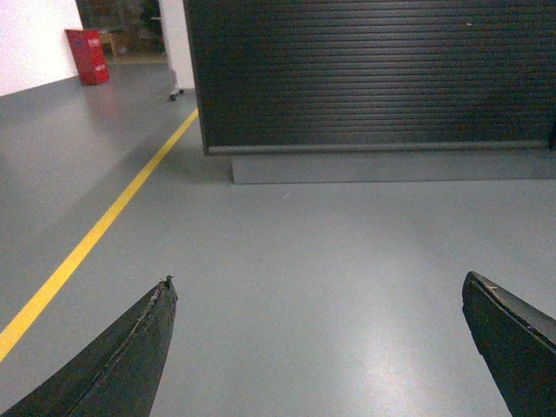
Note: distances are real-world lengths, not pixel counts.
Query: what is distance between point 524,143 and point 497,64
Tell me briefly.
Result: Between point 524,143 and point 497,64, the distance is 0.33 m.
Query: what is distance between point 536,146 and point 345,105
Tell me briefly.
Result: Between point 536,146 and point 345,105, the distance is 0.75 m.
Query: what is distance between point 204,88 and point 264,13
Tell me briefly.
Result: Between point 204,88 and point 264,13, the distance is 0.32 m.
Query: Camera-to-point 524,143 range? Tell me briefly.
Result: Looking through the camera, point 524,143 is about 1.31 m away.
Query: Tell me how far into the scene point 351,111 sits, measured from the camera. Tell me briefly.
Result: The z-distance from the camera to point 351,111 is 1.26 m.
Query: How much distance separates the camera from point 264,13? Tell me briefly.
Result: The camera is separated from point 264,13 by 1.12 m.
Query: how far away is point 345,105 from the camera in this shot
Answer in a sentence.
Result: The estimated depth of point 345,105 from the camera is 1.25 m.
